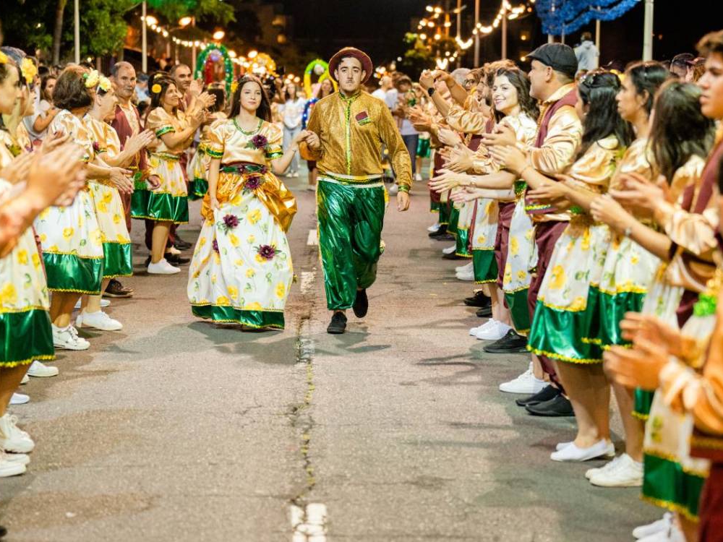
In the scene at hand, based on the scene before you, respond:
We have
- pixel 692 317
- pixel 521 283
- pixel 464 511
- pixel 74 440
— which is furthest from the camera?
pixel 521 283

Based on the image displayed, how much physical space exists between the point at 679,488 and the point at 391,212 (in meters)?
15.8

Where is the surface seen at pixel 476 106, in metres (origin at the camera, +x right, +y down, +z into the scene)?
(1.12, -1.60, 11.66)

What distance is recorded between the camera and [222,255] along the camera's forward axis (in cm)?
994

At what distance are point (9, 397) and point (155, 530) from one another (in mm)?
1642

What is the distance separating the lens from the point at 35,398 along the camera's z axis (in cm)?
765

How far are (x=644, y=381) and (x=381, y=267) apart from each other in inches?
406

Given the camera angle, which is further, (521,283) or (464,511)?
(521,283)

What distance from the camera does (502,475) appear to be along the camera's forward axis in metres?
6.01

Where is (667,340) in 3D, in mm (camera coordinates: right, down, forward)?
(870, 196, 3381)

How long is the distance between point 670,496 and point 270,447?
265 cm

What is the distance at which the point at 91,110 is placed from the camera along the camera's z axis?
9.96 metres

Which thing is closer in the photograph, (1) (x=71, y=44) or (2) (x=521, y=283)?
(2) (x=521, y=283)

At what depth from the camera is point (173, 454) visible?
633cm

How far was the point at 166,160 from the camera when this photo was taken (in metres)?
13.6

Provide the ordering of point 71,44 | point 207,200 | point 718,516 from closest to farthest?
point 718,516 < point 207,200 < point 71,44

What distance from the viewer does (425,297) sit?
11.8m

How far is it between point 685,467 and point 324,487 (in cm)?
208

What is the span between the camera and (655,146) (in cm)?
508

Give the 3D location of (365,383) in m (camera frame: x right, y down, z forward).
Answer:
(0.03, 0.75, 8.04)

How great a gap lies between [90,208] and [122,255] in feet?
4.98

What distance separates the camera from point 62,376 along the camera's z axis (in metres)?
8.30
